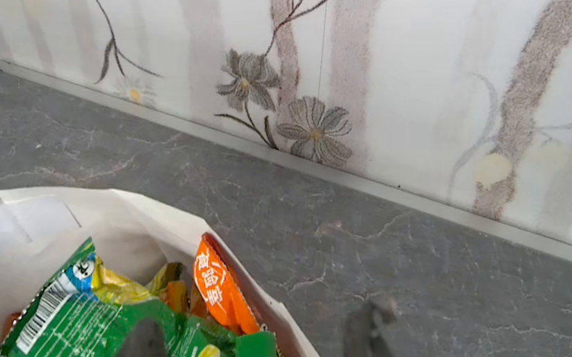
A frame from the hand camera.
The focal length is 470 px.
**Question:** distance camera pixel (292, 221)
A) 29.5 cm B) 109.2 cm C) 210.0 cm D) 56.7 cm
**Answer:** D

**Question:** Along the viewing direction, how far away is pixel (381, 114)?
A) 55.6 cm B) 117.9 cm C) 250.0 cm
**Answer:** A

**Question:** What depth does the camera see pixel (566, 306) at?
A) 52.2 cm B) 30.5 cm
**Answer:** A

**Question:** Check which of pixel (343, 22) and pixel (181, 32) is farther from the camera.
A) pixel (343, 22) B) pixel (181, 32)
**Answer:** B

**Question:** How far does pixel (299, 286) sit from pixel (381, 114)?
A) 43.2 cm B) 20.1 cm
**Answer:** B

**Question:** Distance of pixel (299, 286) from the lens?
A) 88.6 cm B) 52.4 cm
**Answer:** B

